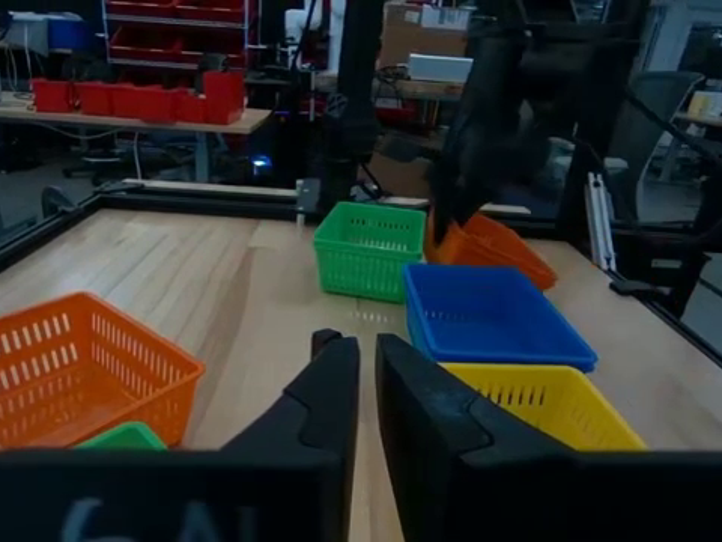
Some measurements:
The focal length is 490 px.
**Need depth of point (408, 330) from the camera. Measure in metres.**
about 0.482m

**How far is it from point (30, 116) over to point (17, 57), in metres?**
about 1.115m

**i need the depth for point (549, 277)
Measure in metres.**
about 0.548m

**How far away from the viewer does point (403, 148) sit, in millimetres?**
about 471mm

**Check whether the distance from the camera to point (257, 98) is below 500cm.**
yes

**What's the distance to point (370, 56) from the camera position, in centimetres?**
about 64.3cm

